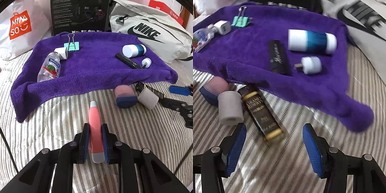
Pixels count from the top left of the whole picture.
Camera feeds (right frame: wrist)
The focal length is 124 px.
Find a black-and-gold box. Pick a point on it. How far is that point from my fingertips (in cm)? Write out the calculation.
Where the fingertips would meet: pixel (275, 128), depth ~ 12.9 cm
Black-and-gold box: pixel (262, 112), depth ~ 13.8 cm
Ahead = object depth - fingertip depth = 13.8 - 12.9 = 0.9 cm
Right of the fingertips ~ -1.5 cm
Down from the fingertips ~ -1.6 cm
Straight-line distance = sqrt(ahead**2 + right**2 + down**2) = sqrt(0.9**2 + (-1.5)**2 + (-1.6)**2) = 2.4 cm
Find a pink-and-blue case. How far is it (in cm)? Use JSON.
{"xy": [215, 88], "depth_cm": 14.7}
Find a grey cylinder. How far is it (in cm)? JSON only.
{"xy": [230, 107], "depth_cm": 12.8}
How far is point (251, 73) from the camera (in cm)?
13.6
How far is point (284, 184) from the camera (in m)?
0.103
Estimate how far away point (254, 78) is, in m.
0.137
